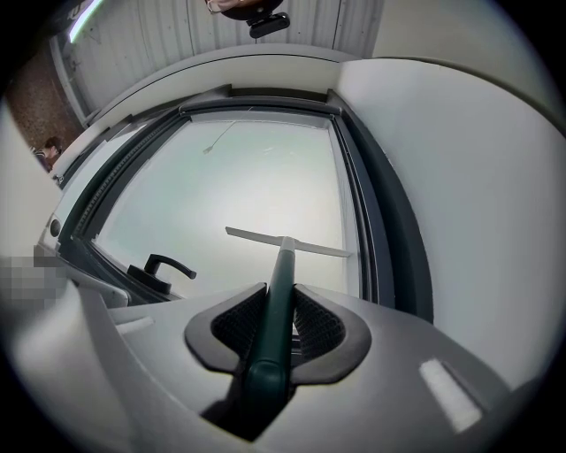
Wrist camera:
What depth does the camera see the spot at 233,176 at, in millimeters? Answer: It's about 348 mm away.
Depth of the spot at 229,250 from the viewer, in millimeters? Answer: That's 246 mm.
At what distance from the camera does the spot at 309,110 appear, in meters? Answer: Roughly 0.460 m from the viewpoint.
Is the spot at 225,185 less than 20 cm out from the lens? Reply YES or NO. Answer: NO
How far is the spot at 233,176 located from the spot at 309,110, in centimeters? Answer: 43.9 cm
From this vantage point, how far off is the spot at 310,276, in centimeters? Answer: Around 23.2 cm.
